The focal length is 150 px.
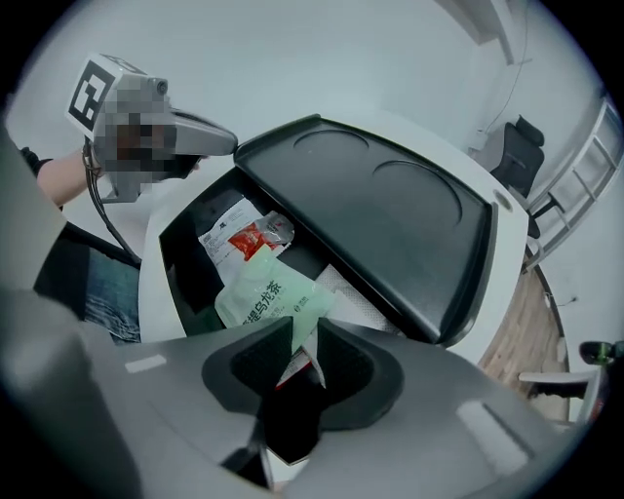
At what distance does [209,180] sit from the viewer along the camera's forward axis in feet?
0.897

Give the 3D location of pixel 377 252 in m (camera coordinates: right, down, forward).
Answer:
(0.042, 0.005, 0.087)

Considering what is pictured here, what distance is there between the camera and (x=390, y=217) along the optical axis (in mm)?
97

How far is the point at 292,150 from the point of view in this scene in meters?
0.148

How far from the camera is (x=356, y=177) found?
0.391ft

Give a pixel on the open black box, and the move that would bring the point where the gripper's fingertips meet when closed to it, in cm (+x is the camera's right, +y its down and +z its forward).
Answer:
(390,214), offset (6.6, -7.5, -0.8)

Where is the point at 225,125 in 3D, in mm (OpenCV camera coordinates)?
(-214, -307, 281)

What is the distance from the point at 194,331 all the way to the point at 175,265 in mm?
97

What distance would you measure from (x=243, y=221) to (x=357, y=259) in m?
0.131

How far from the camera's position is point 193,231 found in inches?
6.35

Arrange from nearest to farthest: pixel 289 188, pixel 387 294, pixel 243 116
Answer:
pixel 387 294 → pixel 289 188 → pixel 243 116

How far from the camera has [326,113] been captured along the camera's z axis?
364 mm

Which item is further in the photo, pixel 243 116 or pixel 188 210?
pixel 243 116

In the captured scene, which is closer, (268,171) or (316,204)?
(316,204)

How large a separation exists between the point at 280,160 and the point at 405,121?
0.586m

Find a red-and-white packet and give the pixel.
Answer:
(290, 370)

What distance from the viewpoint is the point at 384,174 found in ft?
0.387

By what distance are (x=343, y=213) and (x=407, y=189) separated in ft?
0.210

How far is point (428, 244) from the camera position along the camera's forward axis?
8.4cm
